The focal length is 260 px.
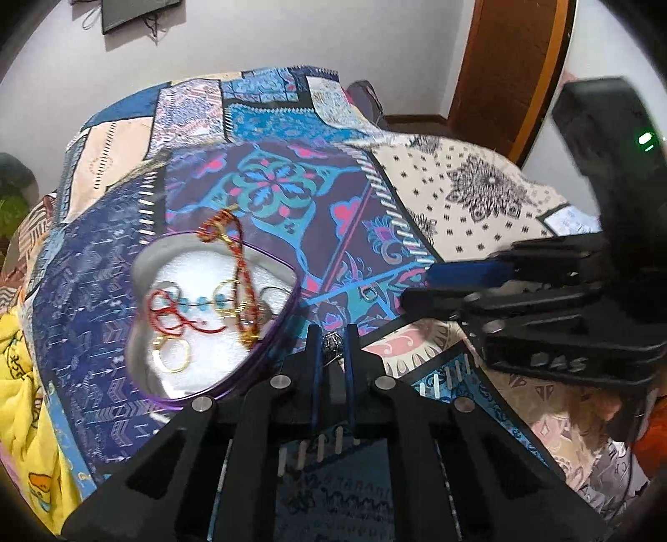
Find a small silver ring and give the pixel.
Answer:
[332, 341]

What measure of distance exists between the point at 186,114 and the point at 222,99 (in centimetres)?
9.1

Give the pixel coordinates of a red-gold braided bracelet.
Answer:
[240,267]

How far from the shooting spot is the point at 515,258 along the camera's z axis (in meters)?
0.129

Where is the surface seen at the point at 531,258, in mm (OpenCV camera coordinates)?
(117, -6, 119)

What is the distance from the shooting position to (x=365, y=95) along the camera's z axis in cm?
125.3

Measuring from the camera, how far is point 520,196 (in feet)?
0.658

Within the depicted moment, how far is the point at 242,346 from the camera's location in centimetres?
11.1

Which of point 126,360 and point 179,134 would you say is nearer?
point 126,360

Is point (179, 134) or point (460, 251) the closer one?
point (460, 251)

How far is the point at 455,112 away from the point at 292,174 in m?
2.153

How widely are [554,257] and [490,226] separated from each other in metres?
0.104

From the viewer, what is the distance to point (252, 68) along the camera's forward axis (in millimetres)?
997

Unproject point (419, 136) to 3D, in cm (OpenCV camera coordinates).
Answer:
(12.0, -18.8, 31.6)

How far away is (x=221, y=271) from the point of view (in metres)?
0.135

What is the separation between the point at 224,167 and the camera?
20.2cm

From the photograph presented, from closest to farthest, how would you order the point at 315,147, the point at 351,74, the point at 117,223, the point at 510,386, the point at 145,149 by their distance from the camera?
the point at 510,386
the point at 117,223
the point at 315,147
the point at 145,149
the point at 351,74

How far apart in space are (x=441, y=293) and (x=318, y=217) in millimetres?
109

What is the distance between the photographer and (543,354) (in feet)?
0.205
